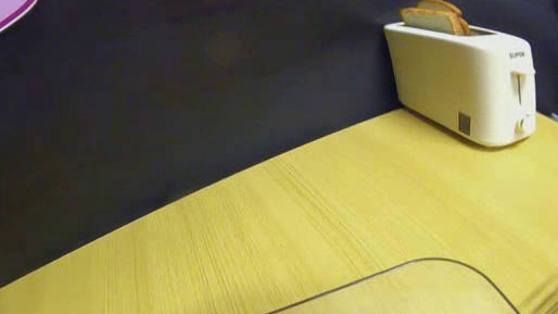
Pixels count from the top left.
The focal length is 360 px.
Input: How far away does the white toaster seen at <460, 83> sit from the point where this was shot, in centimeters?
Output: Looks like 40.8 centimeters.
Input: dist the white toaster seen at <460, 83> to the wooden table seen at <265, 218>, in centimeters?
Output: Roughly 32.8 centimeters in a straight line.
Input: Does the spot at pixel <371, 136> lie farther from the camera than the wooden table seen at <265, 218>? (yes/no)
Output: yes
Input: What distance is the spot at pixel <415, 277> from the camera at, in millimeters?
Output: Somewhere near 284 millimeters.
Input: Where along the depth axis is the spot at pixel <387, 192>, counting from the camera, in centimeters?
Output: Close to 39.6 centimeters.
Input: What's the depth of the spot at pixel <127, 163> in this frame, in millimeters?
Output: 386 millimeters from the camera.
